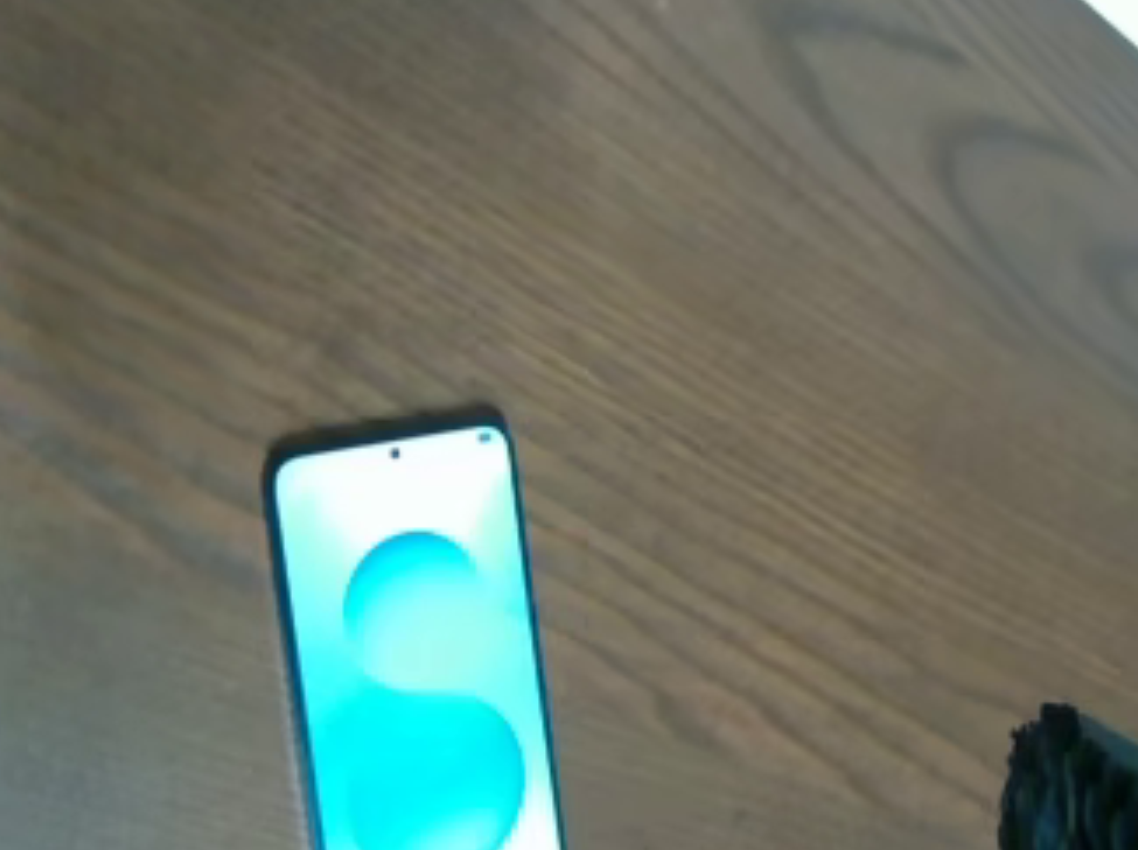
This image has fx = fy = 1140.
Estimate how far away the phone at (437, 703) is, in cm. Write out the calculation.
Actual size ≈ 7.6 cm
Endpoints: (294, 722), (544, 689)
Size in pixels = √((544 - 294)² + (722 - 689)²) = 252 px
Depth = focal length × actual size / size in pixels = 1140 × 7.6 / 252 = 34.4 cm
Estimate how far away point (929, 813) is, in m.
0.426
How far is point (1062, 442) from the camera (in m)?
0.472
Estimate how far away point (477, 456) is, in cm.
33.6
